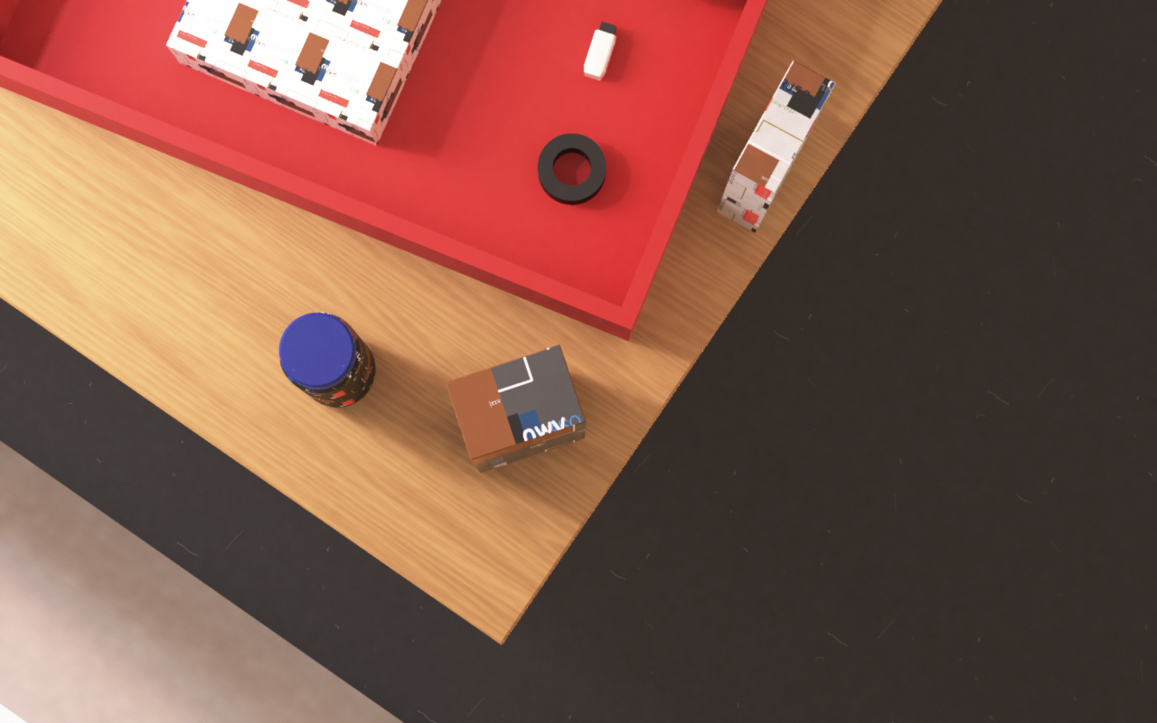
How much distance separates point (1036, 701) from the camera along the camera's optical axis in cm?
244.9

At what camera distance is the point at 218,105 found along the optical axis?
169.1 centimetres

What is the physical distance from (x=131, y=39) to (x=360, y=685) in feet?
3.31

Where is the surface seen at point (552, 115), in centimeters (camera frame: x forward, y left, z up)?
(169.1, 2.2, 20.7)

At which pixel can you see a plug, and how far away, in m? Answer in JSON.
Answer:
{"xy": [600, 51], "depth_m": 1.682}

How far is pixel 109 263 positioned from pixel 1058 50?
4.447 ft

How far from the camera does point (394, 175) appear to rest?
5.528 feet

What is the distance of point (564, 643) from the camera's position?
96.67 inches

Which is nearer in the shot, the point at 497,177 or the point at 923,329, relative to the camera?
the point at 497,177

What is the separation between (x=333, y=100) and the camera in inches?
64.31

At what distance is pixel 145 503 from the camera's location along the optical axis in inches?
97.37

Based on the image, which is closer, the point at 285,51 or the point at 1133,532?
the point at 285,51

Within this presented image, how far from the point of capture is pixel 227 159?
1.61 m

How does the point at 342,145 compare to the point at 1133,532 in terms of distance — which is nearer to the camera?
the point at 342,145

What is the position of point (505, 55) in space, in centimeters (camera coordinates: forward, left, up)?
(169.7, 6.1, 25.8)

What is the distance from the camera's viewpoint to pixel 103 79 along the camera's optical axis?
169.4 centimetres

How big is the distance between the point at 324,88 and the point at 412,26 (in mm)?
88

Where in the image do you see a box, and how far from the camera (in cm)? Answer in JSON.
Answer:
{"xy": [517, 408], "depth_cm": 150.3}

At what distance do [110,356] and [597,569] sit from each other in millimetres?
933
